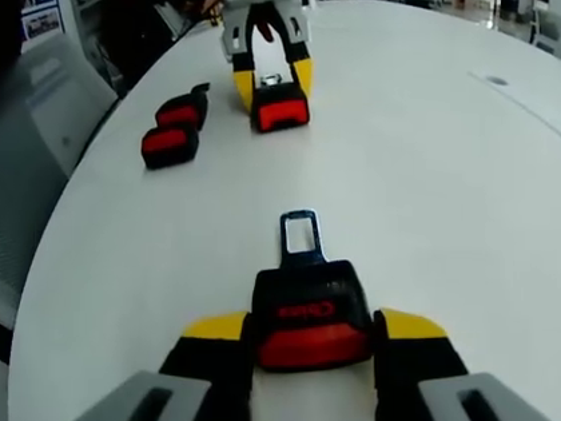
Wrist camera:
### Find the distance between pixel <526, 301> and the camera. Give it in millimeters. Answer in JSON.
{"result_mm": 109}

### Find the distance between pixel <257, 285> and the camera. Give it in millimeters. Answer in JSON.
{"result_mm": 126}

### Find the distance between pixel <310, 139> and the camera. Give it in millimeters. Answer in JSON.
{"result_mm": 244}

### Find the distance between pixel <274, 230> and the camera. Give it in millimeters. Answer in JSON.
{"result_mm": 176}

